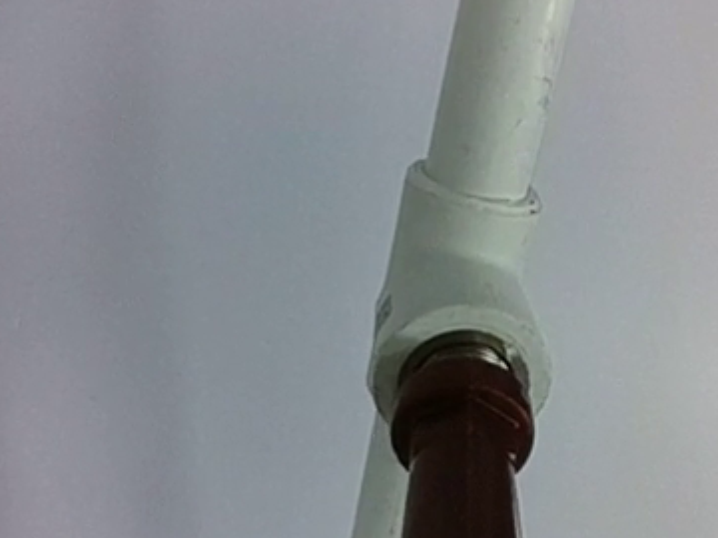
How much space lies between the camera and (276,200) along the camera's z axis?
607 mm

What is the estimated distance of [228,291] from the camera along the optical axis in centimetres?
60.7

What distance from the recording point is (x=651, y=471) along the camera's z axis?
2.152 ft

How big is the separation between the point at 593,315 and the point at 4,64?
0.620 metres

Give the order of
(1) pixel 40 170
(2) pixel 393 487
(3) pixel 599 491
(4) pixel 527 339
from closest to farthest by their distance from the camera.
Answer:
(4) pixel 527 339, (2) pixel 393 487, (1) pixel 40 170, (3) pixel 599 491

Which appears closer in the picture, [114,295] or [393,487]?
[393,487]

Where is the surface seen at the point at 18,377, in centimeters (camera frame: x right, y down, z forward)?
(-32.5, 9.8, 59.6)

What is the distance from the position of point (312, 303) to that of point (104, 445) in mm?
239

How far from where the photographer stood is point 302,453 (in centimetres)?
61.7

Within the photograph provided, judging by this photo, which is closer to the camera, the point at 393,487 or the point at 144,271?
the point at 393,487

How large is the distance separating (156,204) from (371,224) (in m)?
0.195

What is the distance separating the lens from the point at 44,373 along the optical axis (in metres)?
0.599

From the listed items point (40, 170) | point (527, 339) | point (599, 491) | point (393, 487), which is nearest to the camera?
point (527, 339)

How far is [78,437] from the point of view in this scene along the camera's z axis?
0.603 metres

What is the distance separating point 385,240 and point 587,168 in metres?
0.209

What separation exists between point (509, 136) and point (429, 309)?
0.144 feet

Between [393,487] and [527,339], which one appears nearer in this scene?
[527,339]

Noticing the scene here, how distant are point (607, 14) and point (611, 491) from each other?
1.610 feet

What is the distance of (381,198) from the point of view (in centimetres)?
61.5

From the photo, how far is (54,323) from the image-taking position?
59.8 cm

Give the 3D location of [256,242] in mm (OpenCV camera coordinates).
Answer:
(-91, -24, 608)

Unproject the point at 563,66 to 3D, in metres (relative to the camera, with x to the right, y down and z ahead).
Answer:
(0.195, -0.199, 0.628)

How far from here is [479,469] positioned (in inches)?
4.65
